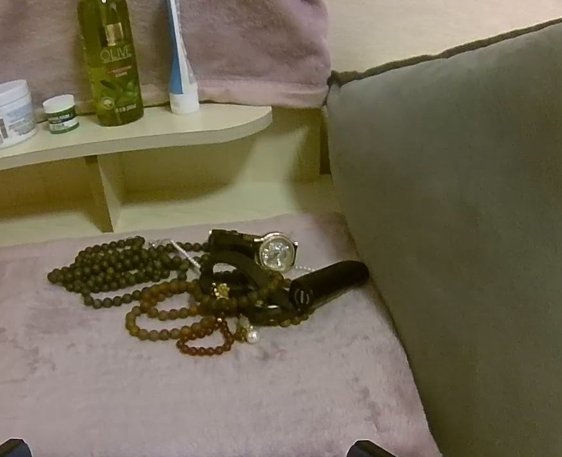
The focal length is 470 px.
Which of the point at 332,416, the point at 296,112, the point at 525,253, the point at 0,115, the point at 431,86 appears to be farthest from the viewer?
the point at 296,112

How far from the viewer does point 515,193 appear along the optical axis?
25.7 cm

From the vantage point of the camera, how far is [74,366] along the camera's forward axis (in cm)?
30.2

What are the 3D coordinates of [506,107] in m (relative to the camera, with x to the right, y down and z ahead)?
(0.143, -0.080, 0.267)

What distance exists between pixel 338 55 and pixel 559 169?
321mm

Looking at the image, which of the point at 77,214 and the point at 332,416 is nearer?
the point at 332,416

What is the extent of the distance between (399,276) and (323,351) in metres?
0.08

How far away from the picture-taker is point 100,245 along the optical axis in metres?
0.42

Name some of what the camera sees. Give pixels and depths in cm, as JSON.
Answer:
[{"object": "grey cushion", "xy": [524, 243], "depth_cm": 25.1}, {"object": "mauve plush cloth", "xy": [164, 398], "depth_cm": 28.4}]

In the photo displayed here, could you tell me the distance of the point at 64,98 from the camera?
0.43 metres

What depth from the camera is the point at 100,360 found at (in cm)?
30.8

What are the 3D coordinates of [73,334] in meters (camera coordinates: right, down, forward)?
(-0.157, 0.078, 0.329)

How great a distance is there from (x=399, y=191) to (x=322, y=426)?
0.570ft

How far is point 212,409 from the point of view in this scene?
0.914ft

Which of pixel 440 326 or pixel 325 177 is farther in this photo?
pixel 325 177

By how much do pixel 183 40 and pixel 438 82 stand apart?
0.758 ft

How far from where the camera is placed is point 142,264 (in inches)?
15.65

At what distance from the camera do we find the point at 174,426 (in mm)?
267
